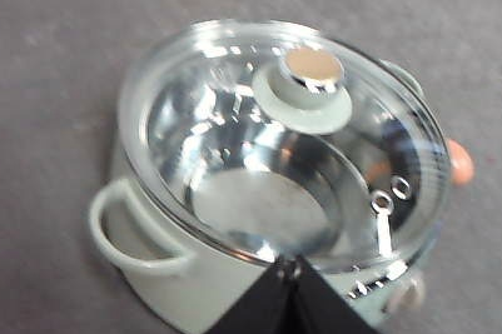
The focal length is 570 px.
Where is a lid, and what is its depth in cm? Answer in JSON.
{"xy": [323, 174], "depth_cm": 51.9}
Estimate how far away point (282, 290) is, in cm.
10.9
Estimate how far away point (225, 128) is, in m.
0.489
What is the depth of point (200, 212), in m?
0.469
